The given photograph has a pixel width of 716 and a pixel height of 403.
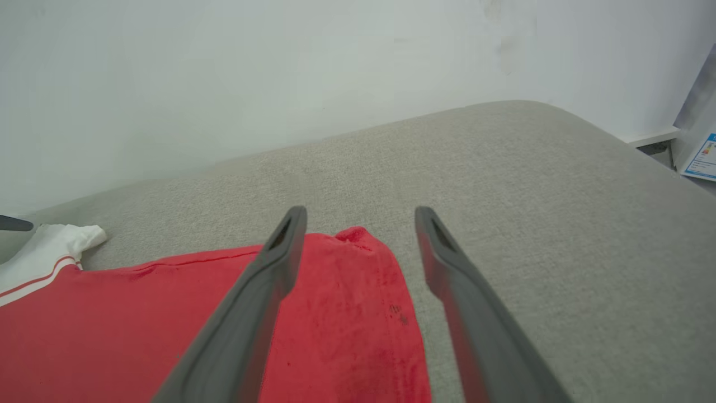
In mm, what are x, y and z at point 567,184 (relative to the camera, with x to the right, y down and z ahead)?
(179, -12, 228)

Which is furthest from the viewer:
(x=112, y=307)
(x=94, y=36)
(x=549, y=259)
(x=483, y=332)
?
(x=94, y=36)

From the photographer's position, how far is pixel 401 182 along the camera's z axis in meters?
0.262

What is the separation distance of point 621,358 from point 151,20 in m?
0.647

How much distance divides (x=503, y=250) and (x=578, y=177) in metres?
0.114

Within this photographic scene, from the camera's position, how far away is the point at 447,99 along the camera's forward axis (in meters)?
0.551

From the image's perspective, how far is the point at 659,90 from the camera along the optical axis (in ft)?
1.955

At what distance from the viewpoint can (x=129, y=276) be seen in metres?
0.224

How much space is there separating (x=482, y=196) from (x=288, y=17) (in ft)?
1.367

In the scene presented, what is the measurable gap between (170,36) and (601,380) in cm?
62.6

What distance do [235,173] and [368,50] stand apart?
317 mm

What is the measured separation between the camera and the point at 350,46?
0.474 meters

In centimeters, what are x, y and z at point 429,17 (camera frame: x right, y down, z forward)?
(12.5, -30.9, 46.2)

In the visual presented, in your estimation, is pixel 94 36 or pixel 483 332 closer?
pixel 483 332

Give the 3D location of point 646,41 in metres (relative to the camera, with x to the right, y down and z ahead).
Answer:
(0.598, -0.325, 0.525)

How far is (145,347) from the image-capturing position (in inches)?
6.93

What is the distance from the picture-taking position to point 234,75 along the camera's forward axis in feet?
1.568

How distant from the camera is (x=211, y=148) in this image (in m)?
0.552

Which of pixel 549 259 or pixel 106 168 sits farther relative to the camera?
pixel 106 168

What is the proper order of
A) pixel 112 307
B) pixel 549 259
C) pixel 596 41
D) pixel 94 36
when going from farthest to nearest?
pixel 596 41
pixel 94 36
pixel 112 307
pixel 549 259

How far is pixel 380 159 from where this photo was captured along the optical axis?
30.6 cm

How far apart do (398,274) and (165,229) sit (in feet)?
0.791

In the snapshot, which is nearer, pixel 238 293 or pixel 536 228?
pixel 238 293
